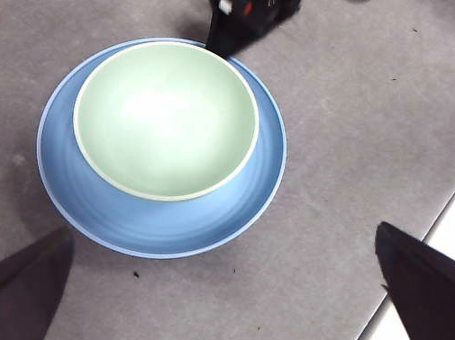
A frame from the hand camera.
Looking at this frame, should the TCP go left to align with the bowl seen at (165, 119)? Answer yes or no.
yes
Can you tell how far the bowl seen at (165, 119) is from the camera?
Around 34.2cm.
